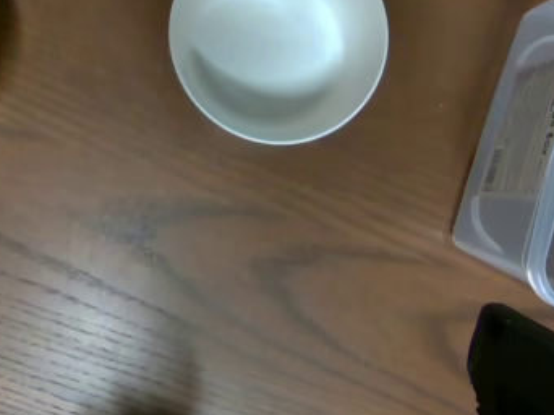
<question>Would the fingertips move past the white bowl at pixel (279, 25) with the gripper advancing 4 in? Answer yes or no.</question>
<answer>no</answer>
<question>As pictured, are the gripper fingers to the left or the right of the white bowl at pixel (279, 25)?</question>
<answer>left</answer>
